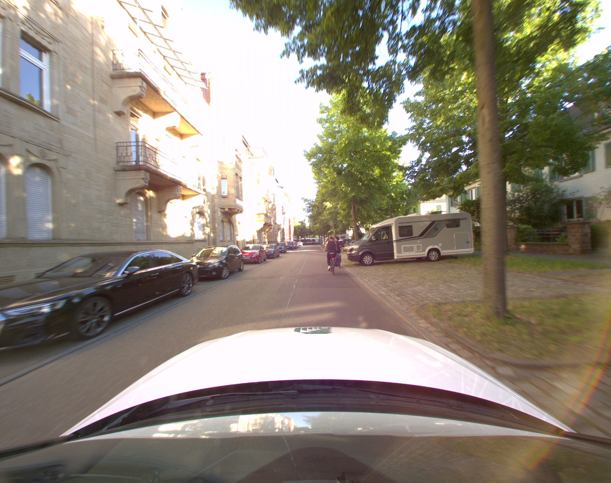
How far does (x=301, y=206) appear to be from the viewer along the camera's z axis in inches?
1146

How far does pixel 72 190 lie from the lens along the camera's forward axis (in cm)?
718

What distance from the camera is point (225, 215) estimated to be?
1963 cm

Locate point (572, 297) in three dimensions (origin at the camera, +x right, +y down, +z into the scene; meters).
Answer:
(5.30, 1.15, 4.61)

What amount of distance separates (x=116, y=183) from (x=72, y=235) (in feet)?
8.94

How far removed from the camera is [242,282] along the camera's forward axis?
9.24 meters

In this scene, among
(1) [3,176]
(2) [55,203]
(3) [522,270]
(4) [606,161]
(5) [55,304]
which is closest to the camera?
(5) [55,304]

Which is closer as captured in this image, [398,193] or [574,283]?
[574,283]

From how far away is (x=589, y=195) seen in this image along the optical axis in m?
12.8

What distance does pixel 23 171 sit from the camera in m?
5.98

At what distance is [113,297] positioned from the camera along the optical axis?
14.7 ft

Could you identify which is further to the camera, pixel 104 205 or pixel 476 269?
pixel 476 269

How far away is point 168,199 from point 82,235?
4.10 meters

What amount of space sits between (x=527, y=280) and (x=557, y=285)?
79 cm

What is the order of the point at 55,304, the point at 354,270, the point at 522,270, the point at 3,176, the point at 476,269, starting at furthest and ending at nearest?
the point at 354,270 → the point at 476,269 → the point at 522,270 → the point at 3,176 → the point at 55,304

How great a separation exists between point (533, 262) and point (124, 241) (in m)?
15.7

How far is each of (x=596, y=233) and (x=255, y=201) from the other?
28.6m

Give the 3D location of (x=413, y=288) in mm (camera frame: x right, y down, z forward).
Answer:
(3021, 1402, 6691)

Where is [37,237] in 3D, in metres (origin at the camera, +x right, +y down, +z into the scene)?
(-7.64, -0.07, 6.40)

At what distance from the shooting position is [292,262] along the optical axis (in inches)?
671

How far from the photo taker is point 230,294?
23.5 ft

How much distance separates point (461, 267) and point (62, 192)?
14.6m

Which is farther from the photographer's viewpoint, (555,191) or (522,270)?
(555,191)
